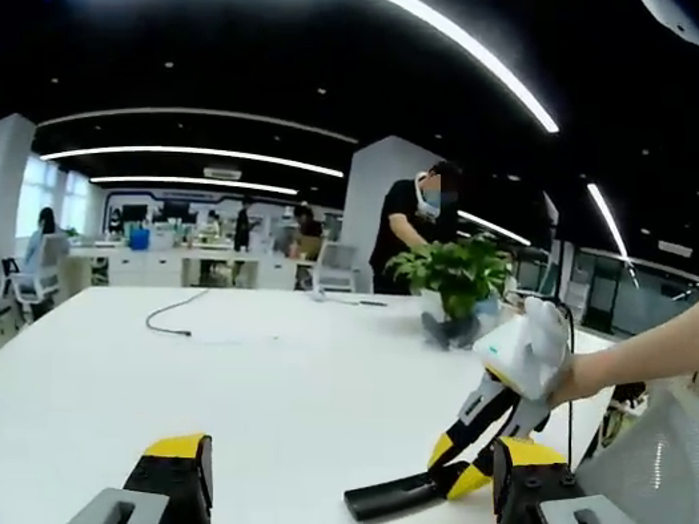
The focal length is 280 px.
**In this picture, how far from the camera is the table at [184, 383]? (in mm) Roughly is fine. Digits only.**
348

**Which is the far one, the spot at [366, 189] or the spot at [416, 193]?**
spot at [366, 189]

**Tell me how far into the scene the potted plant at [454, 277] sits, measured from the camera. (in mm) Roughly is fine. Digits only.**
753

